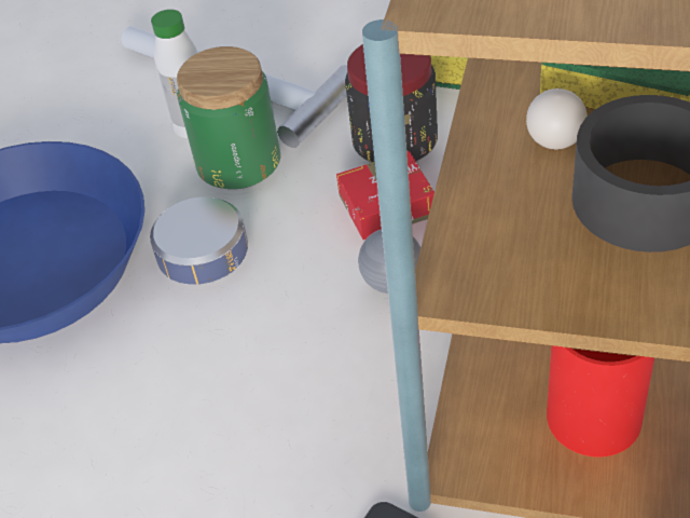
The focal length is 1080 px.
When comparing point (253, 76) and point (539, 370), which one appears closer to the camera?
point (539, 370)

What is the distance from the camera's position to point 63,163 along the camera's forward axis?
1.055 m

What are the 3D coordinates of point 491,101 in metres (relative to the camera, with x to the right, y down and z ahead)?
(0.104, -0.112, 0.765)

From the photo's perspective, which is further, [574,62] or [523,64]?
[523,64]

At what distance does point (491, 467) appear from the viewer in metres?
0.796

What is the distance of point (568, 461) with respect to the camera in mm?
793

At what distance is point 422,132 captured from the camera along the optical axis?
1021 mm

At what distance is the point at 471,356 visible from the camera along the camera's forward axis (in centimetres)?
86.7

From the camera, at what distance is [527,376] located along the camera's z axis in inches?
33.41

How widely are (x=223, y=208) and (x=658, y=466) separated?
437 mm

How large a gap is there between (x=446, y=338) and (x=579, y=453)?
0.155 m

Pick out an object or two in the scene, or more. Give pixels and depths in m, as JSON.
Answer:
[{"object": "ball", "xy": [555, 118], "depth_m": 0.697}, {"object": "can", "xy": [199, 241], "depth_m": 0.953}, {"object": "jar", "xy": [229, 117], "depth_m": 0.975}]

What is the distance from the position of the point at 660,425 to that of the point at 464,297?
253 millimetres

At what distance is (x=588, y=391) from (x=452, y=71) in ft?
1.524

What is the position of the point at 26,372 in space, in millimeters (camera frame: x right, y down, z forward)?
(-271, 97, 915)

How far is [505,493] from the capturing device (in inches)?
30.71

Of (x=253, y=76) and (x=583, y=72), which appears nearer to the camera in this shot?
(x=583, y=72)

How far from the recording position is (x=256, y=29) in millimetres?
1227
